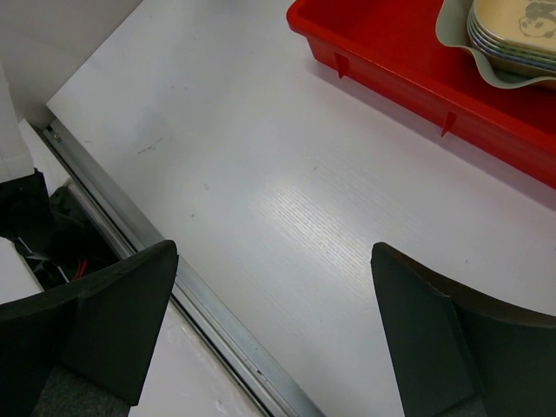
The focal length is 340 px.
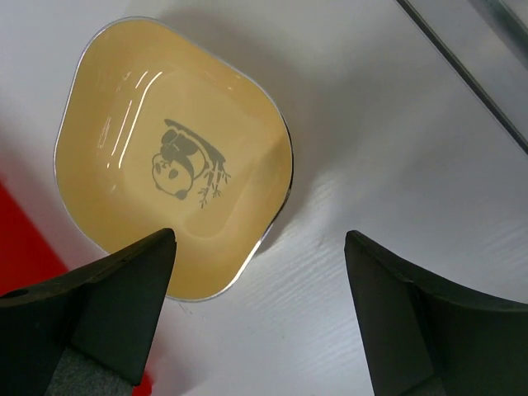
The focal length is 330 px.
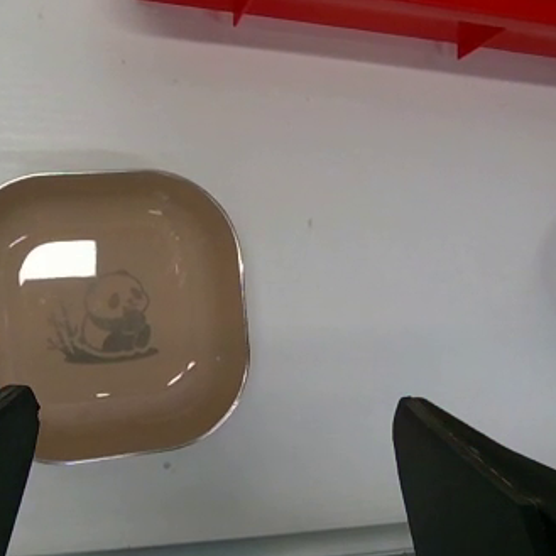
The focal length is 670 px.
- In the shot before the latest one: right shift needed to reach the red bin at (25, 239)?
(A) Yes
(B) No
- (B)
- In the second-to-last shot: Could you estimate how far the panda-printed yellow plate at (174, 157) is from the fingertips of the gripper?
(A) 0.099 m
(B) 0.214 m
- (A)
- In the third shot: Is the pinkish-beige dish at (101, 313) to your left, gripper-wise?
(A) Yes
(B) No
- (A)
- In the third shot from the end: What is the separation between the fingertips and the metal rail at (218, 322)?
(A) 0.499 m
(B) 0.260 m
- (B)
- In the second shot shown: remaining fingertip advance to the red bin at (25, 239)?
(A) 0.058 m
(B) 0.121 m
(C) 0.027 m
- (A)
